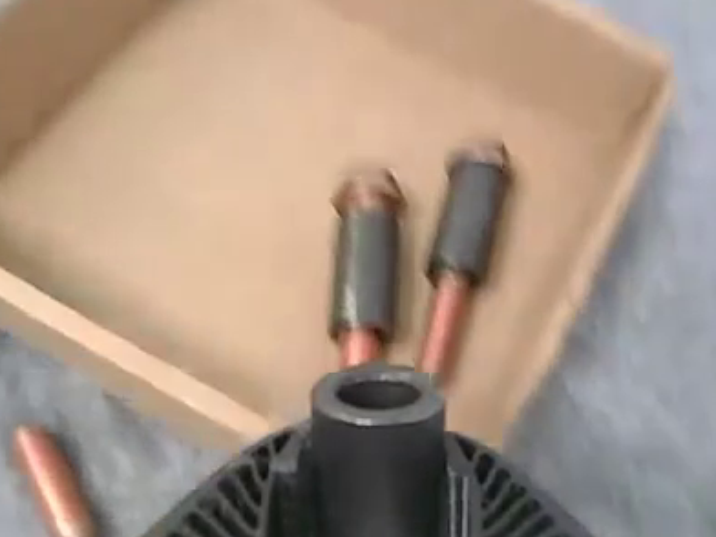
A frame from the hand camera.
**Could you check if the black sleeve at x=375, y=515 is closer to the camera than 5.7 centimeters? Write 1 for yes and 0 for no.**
0

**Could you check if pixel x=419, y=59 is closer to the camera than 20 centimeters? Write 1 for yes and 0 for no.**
0

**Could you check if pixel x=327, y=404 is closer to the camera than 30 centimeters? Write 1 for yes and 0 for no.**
1

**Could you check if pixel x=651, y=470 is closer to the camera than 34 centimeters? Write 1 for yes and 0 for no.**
1

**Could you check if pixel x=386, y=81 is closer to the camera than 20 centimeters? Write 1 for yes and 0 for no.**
0

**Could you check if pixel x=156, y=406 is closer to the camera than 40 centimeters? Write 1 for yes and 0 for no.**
1

